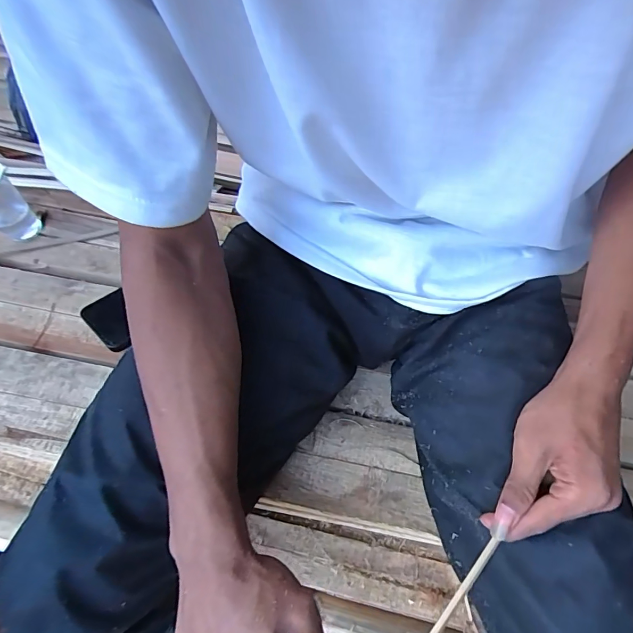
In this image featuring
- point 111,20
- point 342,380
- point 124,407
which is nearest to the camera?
point 111,20

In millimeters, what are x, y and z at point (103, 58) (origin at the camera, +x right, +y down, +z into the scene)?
(-103, -126, 222)

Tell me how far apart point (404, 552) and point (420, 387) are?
0.634 ft

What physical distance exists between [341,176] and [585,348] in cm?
20.6

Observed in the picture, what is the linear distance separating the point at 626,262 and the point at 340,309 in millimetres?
229

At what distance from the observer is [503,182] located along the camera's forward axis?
0.901 feet

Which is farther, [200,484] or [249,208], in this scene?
[249,208]

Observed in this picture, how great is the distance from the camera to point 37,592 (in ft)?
0.945

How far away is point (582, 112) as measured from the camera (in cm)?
21.8

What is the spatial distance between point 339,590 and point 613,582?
269 millimetres

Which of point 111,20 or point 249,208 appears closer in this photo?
point 111,20

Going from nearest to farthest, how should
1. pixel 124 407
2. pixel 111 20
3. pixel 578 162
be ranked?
pixel 111 20 → pixel 578 162 → pixel 124 407

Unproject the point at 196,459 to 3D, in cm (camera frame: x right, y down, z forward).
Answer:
(-8.1, 10.0, 28.6)

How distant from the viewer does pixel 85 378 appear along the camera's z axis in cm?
45.5

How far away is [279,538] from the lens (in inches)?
17.45

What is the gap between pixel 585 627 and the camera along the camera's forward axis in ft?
0.778

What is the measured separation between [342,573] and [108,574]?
236 mm

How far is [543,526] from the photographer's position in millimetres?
248

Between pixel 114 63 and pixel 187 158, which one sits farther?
pixel 187 158

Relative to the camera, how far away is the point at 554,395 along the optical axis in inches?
10.54

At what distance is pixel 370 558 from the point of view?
0.426 m

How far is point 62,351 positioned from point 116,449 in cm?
24.6

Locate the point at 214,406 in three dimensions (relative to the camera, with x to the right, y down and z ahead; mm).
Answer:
(-72, 67, 303)
